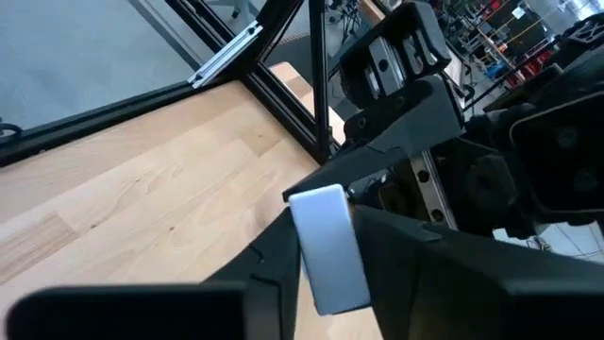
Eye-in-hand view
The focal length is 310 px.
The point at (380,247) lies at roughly 0.078 m from the camera.
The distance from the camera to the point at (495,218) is 0.143 m.
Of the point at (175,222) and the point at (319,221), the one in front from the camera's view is the point at (319,221).
